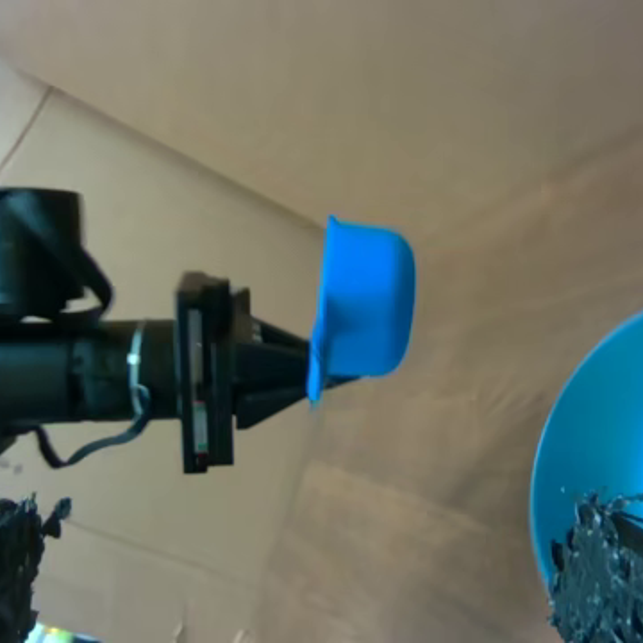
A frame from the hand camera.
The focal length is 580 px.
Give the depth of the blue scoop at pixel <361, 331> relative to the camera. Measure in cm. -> Approx. 28.3 cm.
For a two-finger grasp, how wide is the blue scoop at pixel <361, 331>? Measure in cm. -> Approx. 4.7 cm.
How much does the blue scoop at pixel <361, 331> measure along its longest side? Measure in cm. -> Approx. 7.6 cm.
